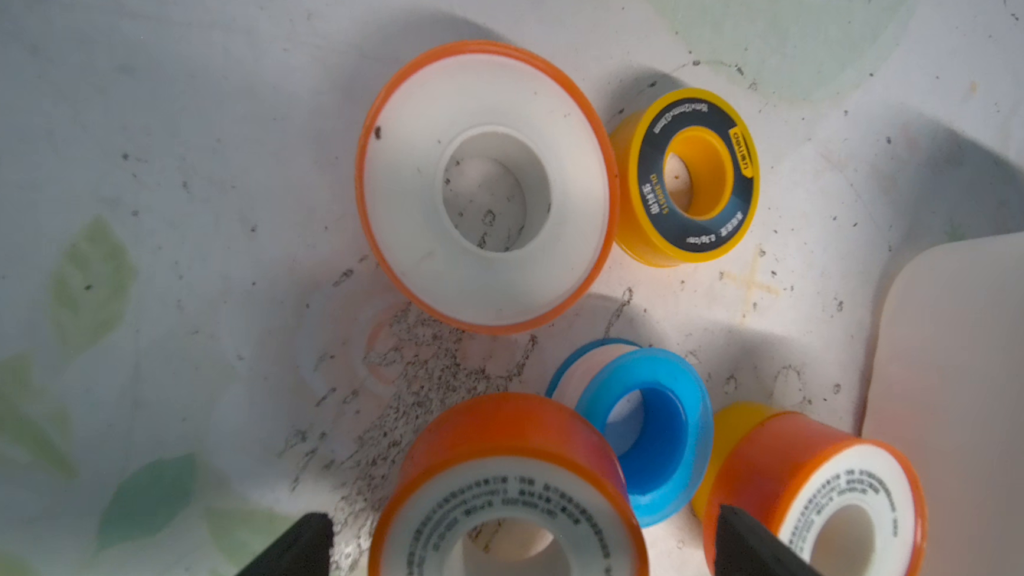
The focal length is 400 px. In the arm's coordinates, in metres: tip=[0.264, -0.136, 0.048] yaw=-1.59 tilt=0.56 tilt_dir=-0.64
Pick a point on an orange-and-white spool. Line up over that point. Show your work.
Orange-and-white spool: pixel (507, 458)
Going straight down, the gripper lands at: (520, 514)
Gap right in the picture ~ -0.003 m
Gap up in the picture ~ 0.013 m
Picture right, in the arm's axes = (cos(yaw), sin(yaw)) = (cos(-1.59), sin(-1.59)) = (-0.019, -1.000)
Picture up, in the arm's axes = (-sin(yaw), cos(yaw)) = (1.000, -0.019)
Move = gap right * picture right + gap up * picture up = -0.003 * (-0.019, -1.000) + 0.013 * (1.000, -0.019) = (0.013, 0.003) m
Goal = tip + move = (0.264, -0.136) + (0.013, 0.003) = (0.277, -0.133) m
Distance to move = sqrt(0.013**2 + 0.003**2) = 0.013 m
Lined up to begin with (within 0.02 m)? 0.013 < 0.02, so yes
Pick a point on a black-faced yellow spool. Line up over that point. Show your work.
Black-faced yellow spool: pixel (689, 126)
Going straight down, the gripper lands at: (520, 514)
Gap right in the picture ~ 0.067 m
Gap up in the picture ~ 0.100 m
Picture right, in the arm's axes = (cos(yaw), sin(yaw)) = (cos(-1.59), sin(-1.59)) = (-0.019, -1.000)
Picture up, in the arm's axes = (-sin(yaw), cos(yaw)) = (1.000, -0.019)
Move = gap right * picture right + gap up * picture up = 0.067 * (-0.019, -1.000) + 0.100 * (1.000, -0.019) = (0.099, -0.069) m
Goal = tip + move = (0.264, -0.136) + (0.099, -0.069) = (0.363, -0.205) m
Distance to move = sqrt(0.099**2 + (-0.069)**2) = 0.121 m
Lined up to begin with (within 0.02 m)? 0.121 >= 0.02, so no
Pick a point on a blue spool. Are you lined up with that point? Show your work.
Blue spool: pixel (665, 458)
Going straight down, the gripper lands at: (520, 514)
Gap right in the picture ~ 0.061 m
Gap up in the picture ~ -0.006 m (measured in the arm's xy plane; from this camera angle, the point appears above the landing spot)
Picture right, in the arm's axes = (cos(yaw), sin(yaw)) = (cos(-1.59), sin(-1.59)) = (-0.019, -1.000)
Picture up, in the arm's axes = (-sin(yaw), cos(yaw)) = (1.000, -0.019)
Move = gap right * picture right + gap up * picture up = 0.061 * (-0.019, -1.000) + (-0.006) * (1.000, -0.019) = (-0.007, -0.061) m
Goal = tip + move = (0.264, -0.136) + (-0.007, -0.061) = (0.257, -0.197) m
Distance to move = sqrt((-0.007)**2 + (-0.061)**2) = 0.061 m
Lined up (within 0.02 m)? 0.061 >= 0.02, so no
